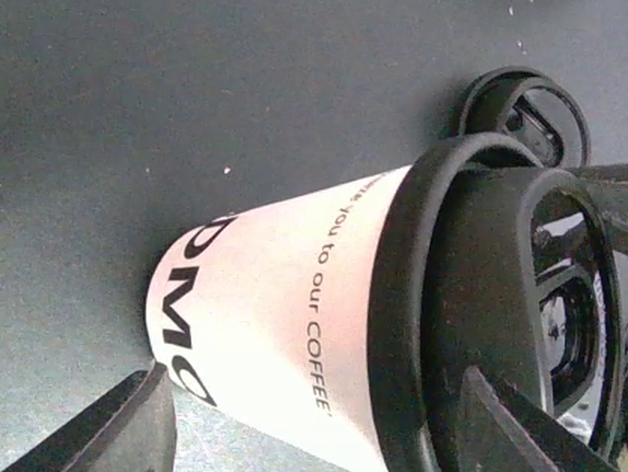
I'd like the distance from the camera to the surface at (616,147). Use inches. ~17.9 inches
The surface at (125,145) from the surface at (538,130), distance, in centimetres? ~21.8 centimetres
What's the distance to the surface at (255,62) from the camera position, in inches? ~9.0 inches
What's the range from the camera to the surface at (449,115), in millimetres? ~311 millimetres
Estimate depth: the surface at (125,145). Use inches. ~7.6 inches
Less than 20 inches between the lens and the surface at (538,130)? Yes
